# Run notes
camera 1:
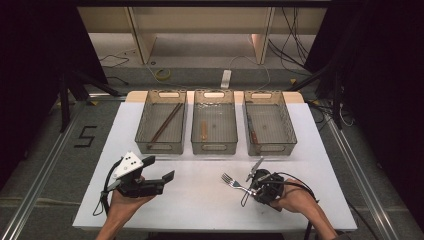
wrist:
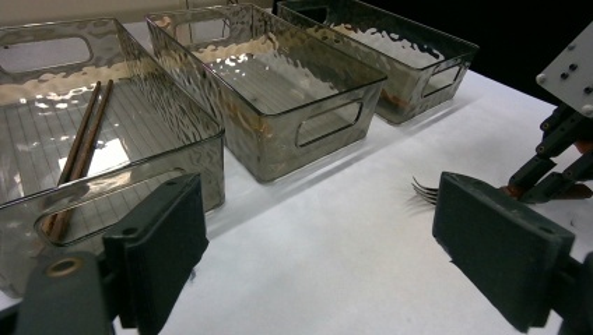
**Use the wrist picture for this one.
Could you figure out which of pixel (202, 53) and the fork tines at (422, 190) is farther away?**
It's pixel (202, 53).

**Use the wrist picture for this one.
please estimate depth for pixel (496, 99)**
The depth is 46.3 centimetres.

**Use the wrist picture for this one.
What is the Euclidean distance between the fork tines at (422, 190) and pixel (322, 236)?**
11.9 centimetres or so.

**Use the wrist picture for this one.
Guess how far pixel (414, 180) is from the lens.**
That's 30.8 centimetres.

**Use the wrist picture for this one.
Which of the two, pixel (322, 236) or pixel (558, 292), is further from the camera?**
That would be pixel (322, 236).

